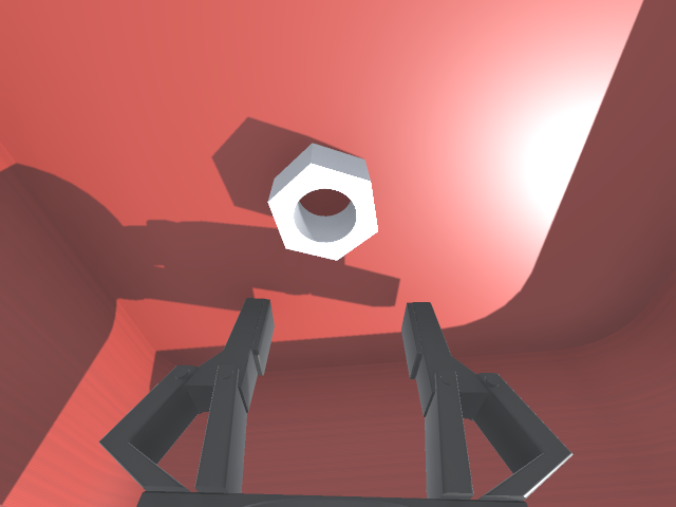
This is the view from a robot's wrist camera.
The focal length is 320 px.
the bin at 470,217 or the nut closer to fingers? The nut
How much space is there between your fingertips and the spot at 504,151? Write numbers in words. Nine centimetres
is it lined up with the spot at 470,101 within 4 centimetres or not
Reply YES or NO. NO
